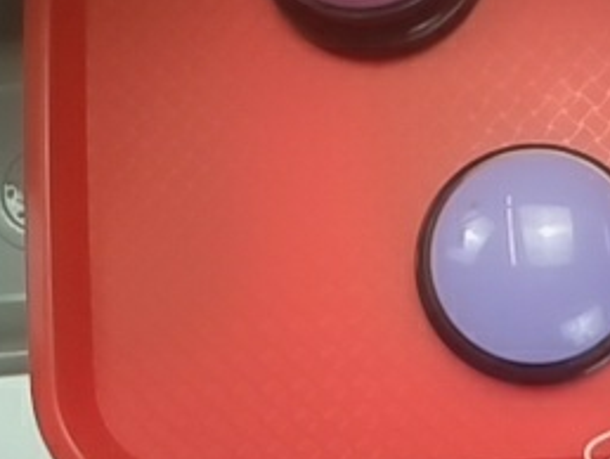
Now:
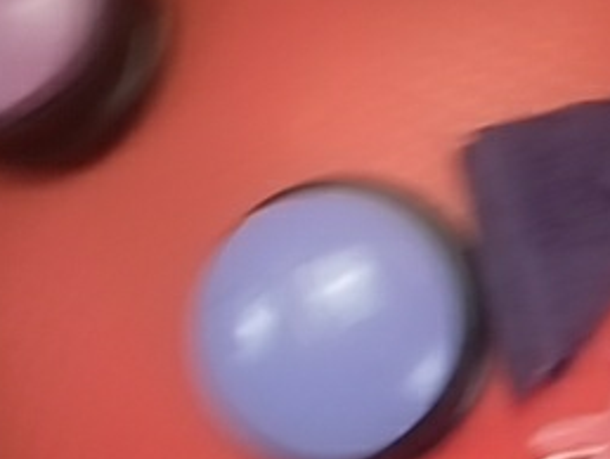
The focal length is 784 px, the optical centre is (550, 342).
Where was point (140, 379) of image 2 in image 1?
[357, 242]
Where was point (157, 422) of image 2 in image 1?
[357, 279]
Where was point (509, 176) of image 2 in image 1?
out of view
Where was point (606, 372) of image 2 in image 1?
out of view
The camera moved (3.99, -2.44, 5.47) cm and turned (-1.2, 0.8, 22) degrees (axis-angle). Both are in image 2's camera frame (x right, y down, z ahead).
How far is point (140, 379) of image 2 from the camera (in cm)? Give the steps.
Same point in image 1: (357, 242)
Lens distortion: too large to triangulate
Depth ≈ 23.7 cm
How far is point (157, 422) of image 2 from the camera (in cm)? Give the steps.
Same point in image 1: (357, 279)
Lens distortion: too large to triangulate
Depth ≈ 23.7 cm
